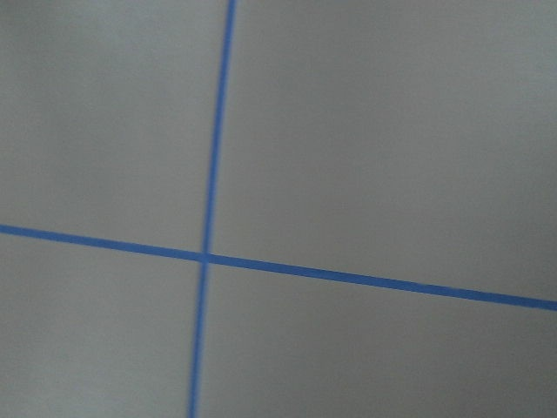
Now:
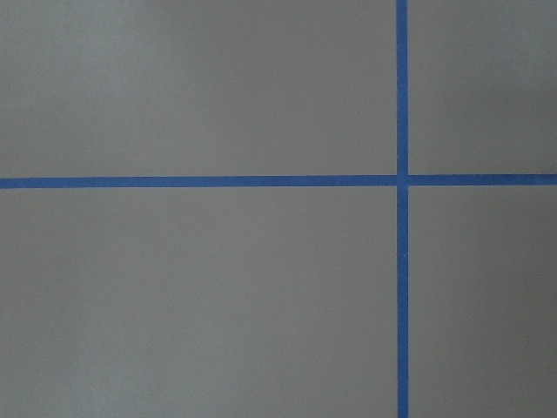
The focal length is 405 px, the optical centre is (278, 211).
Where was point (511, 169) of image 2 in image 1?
[326, 268]
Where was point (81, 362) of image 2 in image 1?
out of view
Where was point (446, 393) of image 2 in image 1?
out of view
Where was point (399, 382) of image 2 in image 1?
out of view
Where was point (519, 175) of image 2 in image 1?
[332, 274]
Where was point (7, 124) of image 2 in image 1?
out of view
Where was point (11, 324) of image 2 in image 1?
out of view
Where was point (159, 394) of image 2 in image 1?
out of view
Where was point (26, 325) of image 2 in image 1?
out of view
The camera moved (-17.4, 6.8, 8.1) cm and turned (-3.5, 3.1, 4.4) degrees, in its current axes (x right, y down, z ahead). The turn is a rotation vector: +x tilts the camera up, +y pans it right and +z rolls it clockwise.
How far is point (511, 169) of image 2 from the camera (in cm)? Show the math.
In image 1: (326, 268)
Lens distortion: small
Corrected for the turn = (326, 268) rotated by (3.5, -3.1, -4.4) degrees = (307, 240)
Disparity in x = 307 - 511 = -204 px
Pixels from centre = 307 - 278 = 29 px
Depth = (focal length * move right - pixels from centre * move ahead) / disparity = (405 * (-17.4) - 29 * 8.1) / (-204) = (-7047 - 234.9) / (-204) = -7281.9 / (-204) = 35.7 cm
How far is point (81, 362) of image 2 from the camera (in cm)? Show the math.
In image 1: out of view, so can't triangulate
Depth by eye ≈ 38.5 cm
